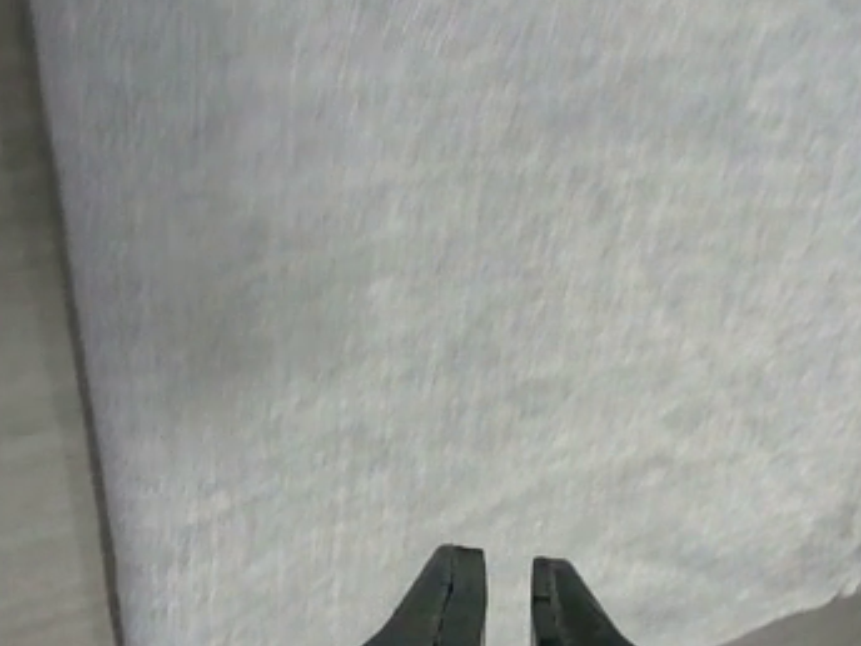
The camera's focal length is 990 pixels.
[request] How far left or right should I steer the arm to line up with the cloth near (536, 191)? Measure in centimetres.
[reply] Just about 0.6 centimeters to the right.
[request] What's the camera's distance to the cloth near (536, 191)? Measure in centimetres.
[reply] I'd estimate 19.8 centimeters.
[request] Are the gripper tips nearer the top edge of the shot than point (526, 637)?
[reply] Yes.
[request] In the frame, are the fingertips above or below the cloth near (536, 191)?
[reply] In the frame, the fingertips are below the cloth near (536, 191).
